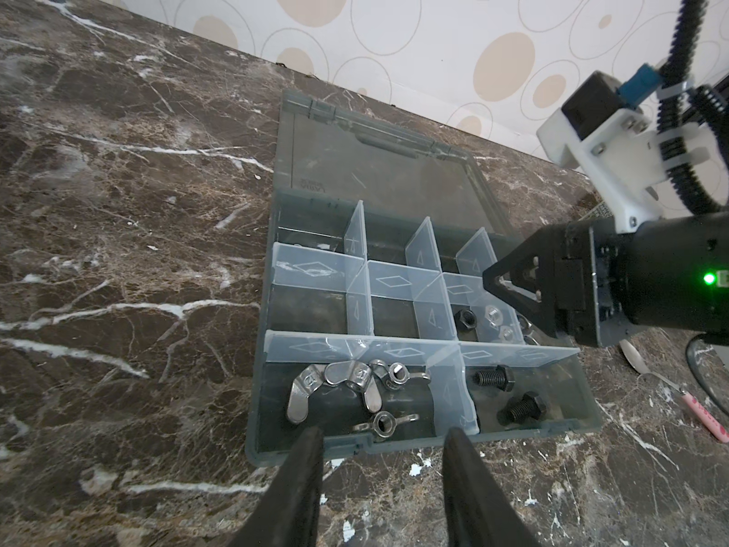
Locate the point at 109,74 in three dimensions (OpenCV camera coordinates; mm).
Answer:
(-264, -193, 334)

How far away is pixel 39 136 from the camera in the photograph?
10.78 inches

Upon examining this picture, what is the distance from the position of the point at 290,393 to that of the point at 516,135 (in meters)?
0.646

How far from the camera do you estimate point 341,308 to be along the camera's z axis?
28.8 cm

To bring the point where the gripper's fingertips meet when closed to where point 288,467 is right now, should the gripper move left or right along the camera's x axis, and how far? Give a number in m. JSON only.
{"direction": "left", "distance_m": 0.024}

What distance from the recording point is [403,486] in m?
0.231

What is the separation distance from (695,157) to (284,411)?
11.11 inches

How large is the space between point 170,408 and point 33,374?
0.078 m

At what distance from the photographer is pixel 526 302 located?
214 millimetres

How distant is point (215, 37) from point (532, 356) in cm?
57.2

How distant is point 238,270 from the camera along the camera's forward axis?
27.4 centimetres

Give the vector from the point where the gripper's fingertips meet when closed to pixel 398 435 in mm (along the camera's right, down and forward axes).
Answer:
(23, 70, 150)

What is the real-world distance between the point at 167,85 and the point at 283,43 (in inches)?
7.81

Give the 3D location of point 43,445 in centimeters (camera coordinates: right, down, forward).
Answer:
(-18.0, 9.0, 18.3)

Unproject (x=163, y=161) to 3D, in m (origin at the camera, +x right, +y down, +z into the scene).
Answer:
(-0.190, -0.100, 0.303)

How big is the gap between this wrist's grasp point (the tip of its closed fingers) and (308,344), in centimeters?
12.8

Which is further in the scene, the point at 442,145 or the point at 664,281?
the point at 442,145

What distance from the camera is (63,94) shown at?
0.303 m

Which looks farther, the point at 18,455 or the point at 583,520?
the point at 583,520

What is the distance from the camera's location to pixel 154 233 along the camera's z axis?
0.870 ft

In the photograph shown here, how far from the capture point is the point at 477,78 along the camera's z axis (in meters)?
0.530

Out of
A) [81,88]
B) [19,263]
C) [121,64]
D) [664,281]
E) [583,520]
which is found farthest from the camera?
[121,64]

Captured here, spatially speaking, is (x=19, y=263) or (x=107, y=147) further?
(x=107, y=147)

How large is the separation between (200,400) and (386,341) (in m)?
0.133

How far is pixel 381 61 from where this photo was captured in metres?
0.498

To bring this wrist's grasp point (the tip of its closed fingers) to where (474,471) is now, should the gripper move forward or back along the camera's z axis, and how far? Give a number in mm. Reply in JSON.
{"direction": "back", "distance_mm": 21}

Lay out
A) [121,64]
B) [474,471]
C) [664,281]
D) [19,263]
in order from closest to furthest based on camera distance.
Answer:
[474,471]
[664,281]
[19,263]
[121,64]
